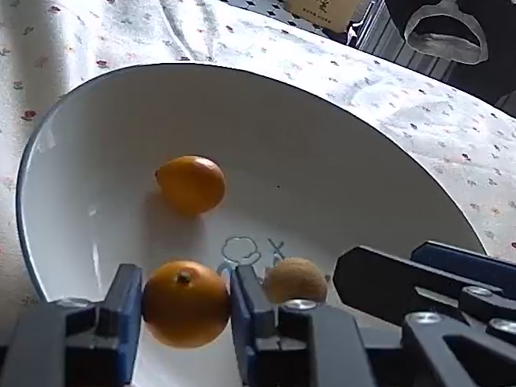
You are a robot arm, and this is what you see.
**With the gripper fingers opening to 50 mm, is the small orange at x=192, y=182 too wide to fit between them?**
No

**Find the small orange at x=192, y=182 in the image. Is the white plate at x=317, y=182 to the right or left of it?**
Right

